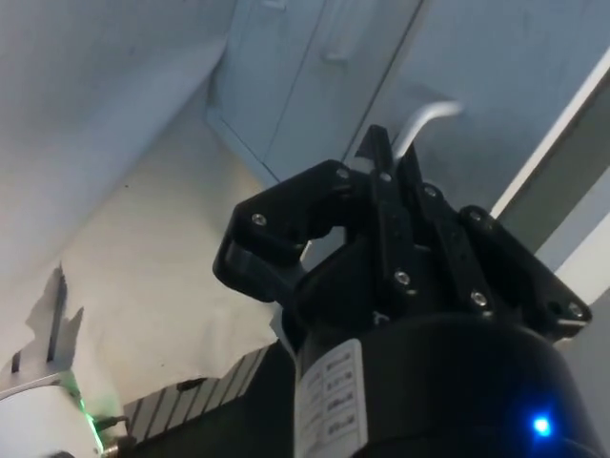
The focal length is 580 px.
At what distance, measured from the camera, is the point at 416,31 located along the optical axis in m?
0.368

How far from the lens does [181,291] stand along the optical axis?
2.506 ft

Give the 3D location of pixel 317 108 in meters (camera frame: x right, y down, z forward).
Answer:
(0.008, -0.102, 0.450)

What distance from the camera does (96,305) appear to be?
668 millimetres

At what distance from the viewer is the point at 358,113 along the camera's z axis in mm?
420

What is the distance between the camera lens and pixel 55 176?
1.659ft

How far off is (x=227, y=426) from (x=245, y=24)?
85.0 cm

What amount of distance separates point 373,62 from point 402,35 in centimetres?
3.0

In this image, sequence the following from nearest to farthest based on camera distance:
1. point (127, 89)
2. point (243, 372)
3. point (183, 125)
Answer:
point (127, 89) → point (183, 125) → point (243, 372)

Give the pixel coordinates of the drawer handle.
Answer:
[423, 115]

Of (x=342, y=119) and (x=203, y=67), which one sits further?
(x=203, y=67)

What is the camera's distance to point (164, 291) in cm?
74.0

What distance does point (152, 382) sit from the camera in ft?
2.937

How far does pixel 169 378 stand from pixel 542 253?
2.351 feet

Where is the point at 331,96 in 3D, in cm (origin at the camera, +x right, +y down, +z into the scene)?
(1.8, -10.7, 43.7)

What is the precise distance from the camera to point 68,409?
27.88 inches

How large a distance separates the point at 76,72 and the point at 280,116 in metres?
0.162

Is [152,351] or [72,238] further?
[152,351]
